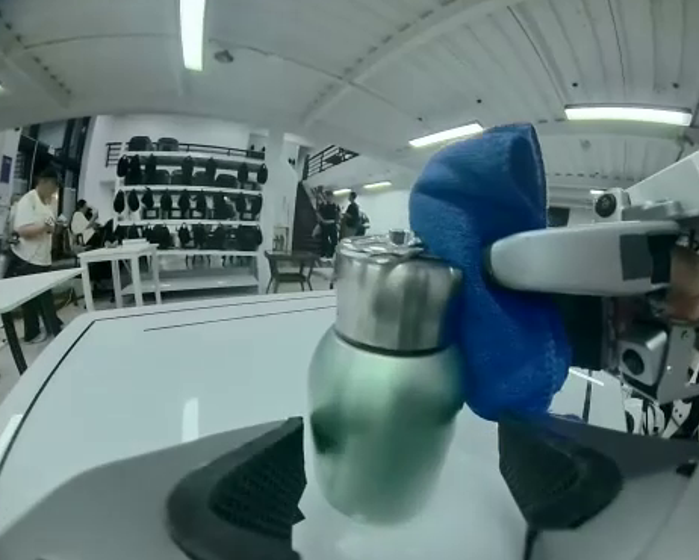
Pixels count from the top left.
**Question:** Tell me the distance from the viewpoint to the spot at pixel (271, 170). [m]
**Answer:** 3.25

**Question:** Between the spot at pixel (563, 188) and the spot at pixel (265, 194), what's the distance? [m]
**Answer:** 5.28

**Question:** is the camera less than 7m away from the spot at pixel (563, 188)
**Answer:** yes

**Question:** Tell me the distance between the camera and the spot at pixel (214, 308). [m]
**Answer:** 0.38

**Question:** Is the spot at pixel (360, 451) more remote from the camera than the spot at pixel (260, 288)?
**Answer:** no

